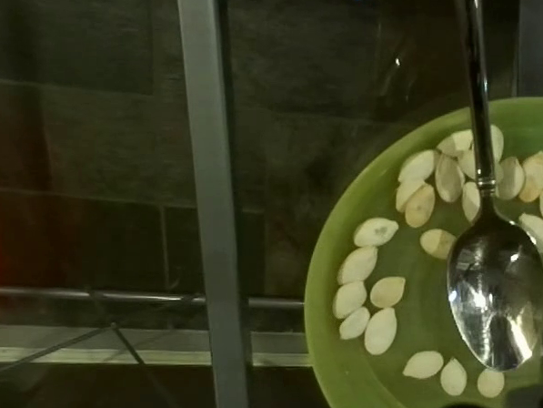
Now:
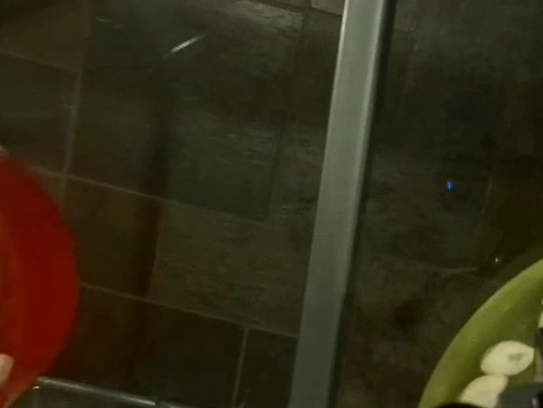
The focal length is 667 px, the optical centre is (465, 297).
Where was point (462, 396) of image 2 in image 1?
[343, 269]
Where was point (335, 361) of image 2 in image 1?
[236, 251]
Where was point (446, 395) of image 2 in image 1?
[329, 271]
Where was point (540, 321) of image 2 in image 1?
[397, 196]
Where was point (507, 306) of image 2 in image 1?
[365, 193]
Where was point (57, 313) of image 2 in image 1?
out of view
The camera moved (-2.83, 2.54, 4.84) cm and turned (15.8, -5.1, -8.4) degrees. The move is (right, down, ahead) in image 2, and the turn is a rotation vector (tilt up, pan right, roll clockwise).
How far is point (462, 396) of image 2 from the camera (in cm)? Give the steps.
In image 1: (343, 269)
Lens distortion: small
Without the rotation = (343, 269) rotated by (-15.8, 5.1, 8.4) degrees = (393, 441)
Disparity in x = 393 − 462 = -69 px
Pixels from centre = 393 − 465 = -72 px
Depth = (focal length × move right − pixels from centre × move ahead) ÷ disparity = (667 × (-2.83) − (-72) × 4.84) ÷ (-69) = (-1887.61 − (-348.48)) ÷ (-69) = -1539.13 ÷ (-69) = 22.3 cm
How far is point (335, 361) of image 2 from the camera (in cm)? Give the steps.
In image 1: (236, 251)
Lens distortion: small
Without the rotation = (236, 251) rotated by (-15.8, 5.1, 8.4) degrees = (294, 407)
Disparity in y = 407 − 361 = 46 px
Pixels from centre = 407 − 297 = 110 px
Depth = (focal length × move down − pixels from centre × move ahead) ÷ disparity = (667 × 2.54 − 110 × 4.84) ÷ 46 = (1694.18 − 532.4) ÷ 46 = 1161.78 ÷ 46 = 25.3 cm
